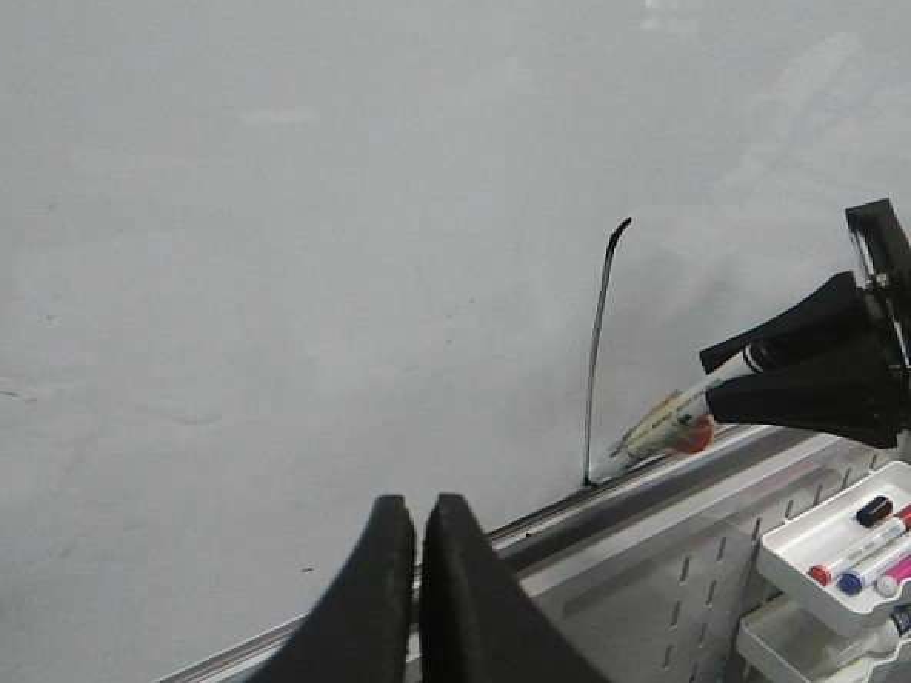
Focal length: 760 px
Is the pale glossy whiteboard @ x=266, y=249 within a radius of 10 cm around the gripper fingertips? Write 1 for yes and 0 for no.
0
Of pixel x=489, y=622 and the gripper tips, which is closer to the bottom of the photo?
pixel x=489, y=622
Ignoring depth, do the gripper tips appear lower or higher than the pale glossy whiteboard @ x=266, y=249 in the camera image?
lower
